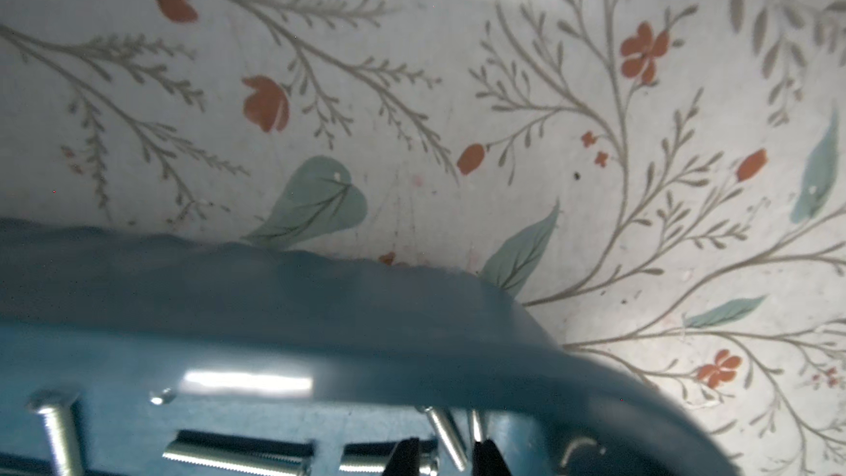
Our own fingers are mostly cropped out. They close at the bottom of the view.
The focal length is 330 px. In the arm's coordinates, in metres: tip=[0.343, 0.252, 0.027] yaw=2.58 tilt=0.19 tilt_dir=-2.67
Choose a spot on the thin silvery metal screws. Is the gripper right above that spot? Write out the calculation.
Thin silvery metal screws: at (241, 462)
Where the gripper would land: (447, 414)
Offset right in the picture ≈ -0.068 m
Offset up in the picture ≈ -0.013 m
Picture right, in the arm's axes = (cos(yaw), sin(yaw)) = (cos(2.58), sin(2.58)) = (-0.846, 0.533)
Picture up, in the arm's axes = (-sin(yaw), cos(yaw)) = (-0.533, -0.846)
Move = offset right * picture right + offset up * picture up = -0.068 * (-0.846, 0.533) + (-0.013) * (-0.533, -0.846) = (0.064, -0.025) m
New position = tip + move = (0.343, 0.252) + (0.064, -0.025) = (0.407, 0.227) m
Length of the move = sqrt(0.064^2 + (-0.025)^2) = 0.069 m
Lined up (within 0.02 m)? 0.069 >= 0.02, so no
